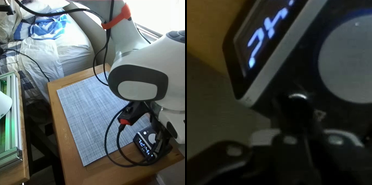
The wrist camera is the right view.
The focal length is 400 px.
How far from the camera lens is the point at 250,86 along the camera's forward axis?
0.582ft

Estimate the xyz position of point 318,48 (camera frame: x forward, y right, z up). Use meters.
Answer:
(0.167, 0.016, 0.018)

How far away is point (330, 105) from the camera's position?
0.18m

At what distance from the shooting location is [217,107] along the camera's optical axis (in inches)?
24.54

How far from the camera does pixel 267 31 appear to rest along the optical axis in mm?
187

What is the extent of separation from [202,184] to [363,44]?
3.59 inches

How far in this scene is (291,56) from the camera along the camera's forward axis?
0.557 ft

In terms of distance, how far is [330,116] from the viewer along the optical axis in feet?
0.60

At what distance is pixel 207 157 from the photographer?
116mm

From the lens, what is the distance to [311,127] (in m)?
0.14

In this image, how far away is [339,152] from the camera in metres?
0.12

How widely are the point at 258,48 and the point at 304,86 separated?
1.23 inches

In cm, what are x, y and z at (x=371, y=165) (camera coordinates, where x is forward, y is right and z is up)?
(11.4, 2.4, -2.0)

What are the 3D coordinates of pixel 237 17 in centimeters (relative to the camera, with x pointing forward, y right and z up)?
(22.1, -2.3, 4.2)
